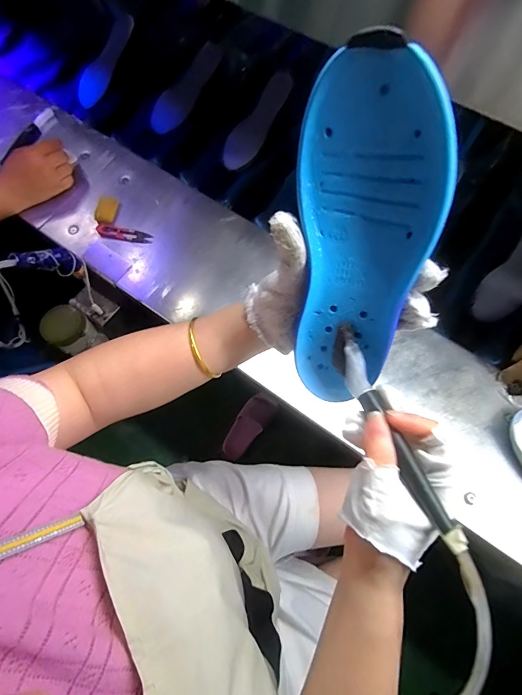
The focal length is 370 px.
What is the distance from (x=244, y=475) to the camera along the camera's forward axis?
0.512 metres

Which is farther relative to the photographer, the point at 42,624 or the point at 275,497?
the point at 275,497

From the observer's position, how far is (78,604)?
207 mm

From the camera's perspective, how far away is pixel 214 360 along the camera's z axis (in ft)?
1.154

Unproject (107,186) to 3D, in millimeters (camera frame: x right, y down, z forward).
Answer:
(-299, -314, 725)

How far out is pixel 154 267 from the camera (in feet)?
2.164

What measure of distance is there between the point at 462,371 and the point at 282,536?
1.202ft

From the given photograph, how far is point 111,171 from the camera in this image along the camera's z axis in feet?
2.401

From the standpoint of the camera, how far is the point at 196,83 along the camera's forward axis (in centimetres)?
82.0

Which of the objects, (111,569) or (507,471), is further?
(507,471)

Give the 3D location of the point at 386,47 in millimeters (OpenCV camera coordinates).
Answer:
(59, -142, 175)

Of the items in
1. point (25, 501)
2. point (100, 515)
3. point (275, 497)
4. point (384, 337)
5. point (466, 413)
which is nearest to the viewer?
point (25, 501)

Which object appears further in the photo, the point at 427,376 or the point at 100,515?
the point at 427,376

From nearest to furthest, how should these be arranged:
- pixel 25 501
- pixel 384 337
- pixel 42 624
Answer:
pixel 42 624, pixel 25 501, pixel 384 337

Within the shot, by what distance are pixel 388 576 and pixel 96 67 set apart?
1.096m

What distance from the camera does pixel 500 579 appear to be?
53.6cm

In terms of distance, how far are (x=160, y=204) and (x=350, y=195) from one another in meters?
0.558

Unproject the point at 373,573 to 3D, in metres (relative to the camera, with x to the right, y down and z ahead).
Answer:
(0.075, 0.151, 0.247)

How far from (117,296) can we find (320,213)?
1.783 ft

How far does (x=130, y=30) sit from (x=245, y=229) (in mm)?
598

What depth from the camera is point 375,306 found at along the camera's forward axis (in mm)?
271

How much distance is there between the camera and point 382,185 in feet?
0.747

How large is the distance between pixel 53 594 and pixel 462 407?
1.811ft
